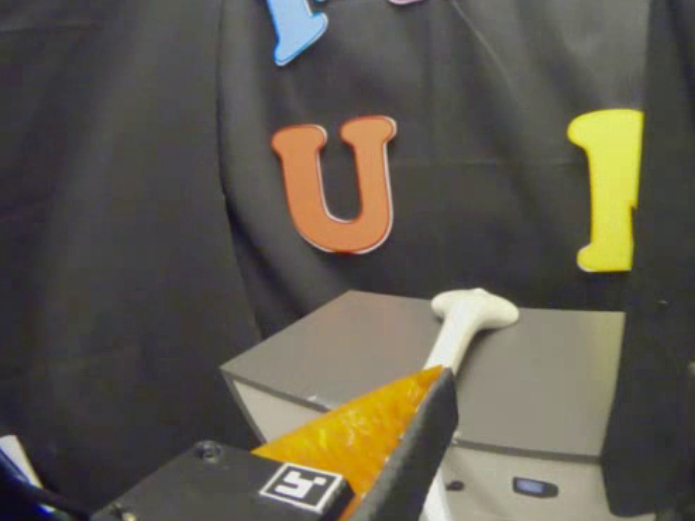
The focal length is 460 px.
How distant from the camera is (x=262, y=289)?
1063 millimetres

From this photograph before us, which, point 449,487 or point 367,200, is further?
point 367,200

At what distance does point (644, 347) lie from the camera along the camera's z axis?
0.830 feet

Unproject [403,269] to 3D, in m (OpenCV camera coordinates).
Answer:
(0.108, 0.019, 0.864)

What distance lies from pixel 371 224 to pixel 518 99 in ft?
1.246

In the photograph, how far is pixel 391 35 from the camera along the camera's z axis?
731 millimetres

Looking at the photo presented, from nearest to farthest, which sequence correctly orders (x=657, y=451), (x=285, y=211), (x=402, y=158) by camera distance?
(x=657, y=451) < (x=402, y=158) < (x=285, y=211)

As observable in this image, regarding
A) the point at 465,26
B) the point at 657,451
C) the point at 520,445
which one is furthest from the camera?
the point at 465,26

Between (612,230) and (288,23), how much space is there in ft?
2.590

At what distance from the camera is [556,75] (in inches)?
23.53

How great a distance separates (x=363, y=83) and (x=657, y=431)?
0.766m

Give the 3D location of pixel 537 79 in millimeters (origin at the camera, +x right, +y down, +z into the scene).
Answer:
(283, -330, 617)

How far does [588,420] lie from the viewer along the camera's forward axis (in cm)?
33.1

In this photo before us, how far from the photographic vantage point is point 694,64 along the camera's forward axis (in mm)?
199

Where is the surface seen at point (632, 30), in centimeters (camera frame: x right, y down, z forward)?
(40.2, -41.1, 50.6)

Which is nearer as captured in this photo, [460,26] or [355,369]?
[355,369]

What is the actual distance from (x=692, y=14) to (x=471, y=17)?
0.532 metres

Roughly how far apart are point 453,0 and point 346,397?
708 millimetres

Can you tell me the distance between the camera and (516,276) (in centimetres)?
74.2

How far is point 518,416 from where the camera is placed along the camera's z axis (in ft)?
1.208

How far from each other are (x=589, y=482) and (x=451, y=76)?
698 millimetres

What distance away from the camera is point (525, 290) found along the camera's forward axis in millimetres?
742

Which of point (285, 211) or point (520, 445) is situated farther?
point (285, 211)
